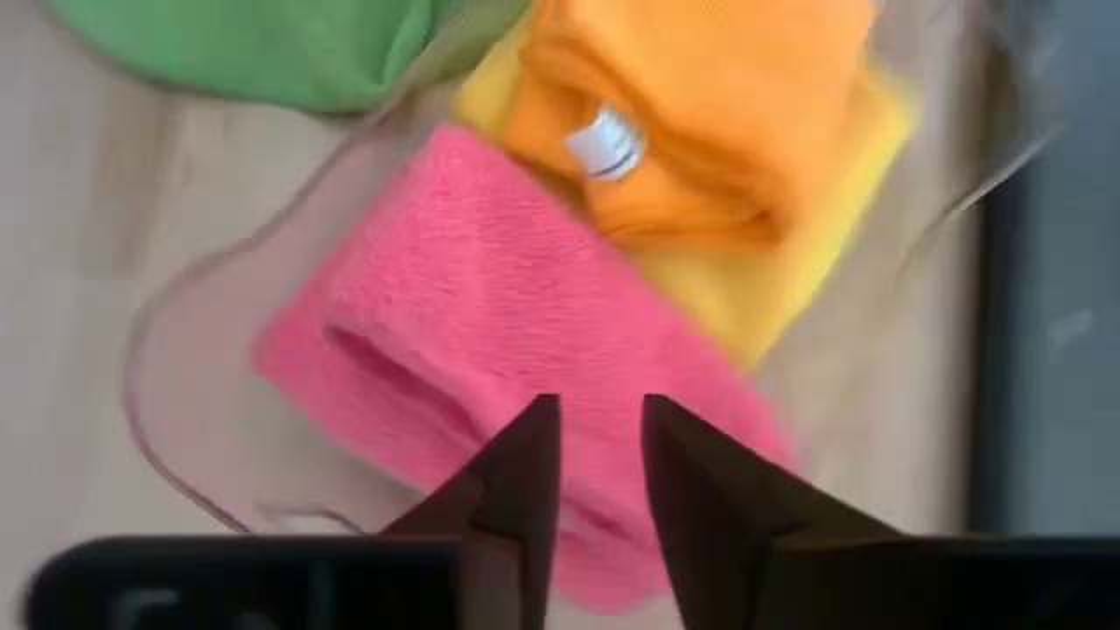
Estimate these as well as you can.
Operator: Is the small white label more than 4 centimeters in width?
(1) No
(2) Yes
Robot: 1
Operator: How far off is the folded orange towel from whoever took this picture?
(1) 17.6 centimeters
(2) 12.0 centimeters
(3) 8.2 centimeters
Robot: 1
